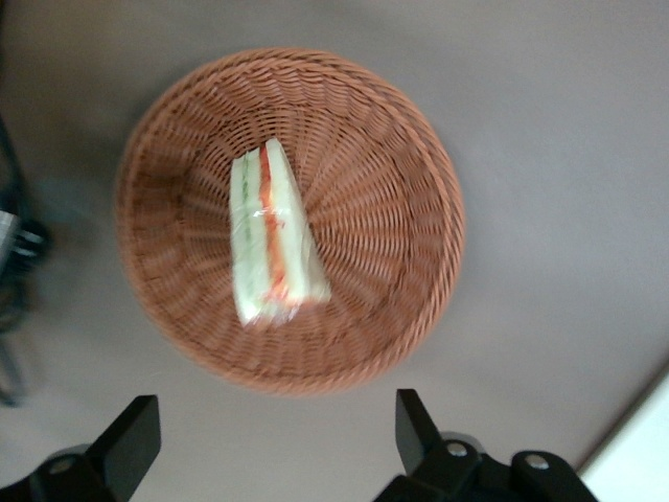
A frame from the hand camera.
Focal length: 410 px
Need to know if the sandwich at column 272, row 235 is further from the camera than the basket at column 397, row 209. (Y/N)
N
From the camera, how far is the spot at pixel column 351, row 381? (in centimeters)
About 36.6 cm
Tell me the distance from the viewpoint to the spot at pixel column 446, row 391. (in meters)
About 0.422 m
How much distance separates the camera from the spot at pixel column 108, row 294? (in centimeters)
About 41.9 cm
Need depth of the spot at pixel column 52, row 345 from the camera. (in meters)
About 0.440 m
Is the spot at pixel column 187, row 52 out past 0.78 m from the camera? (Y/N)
N
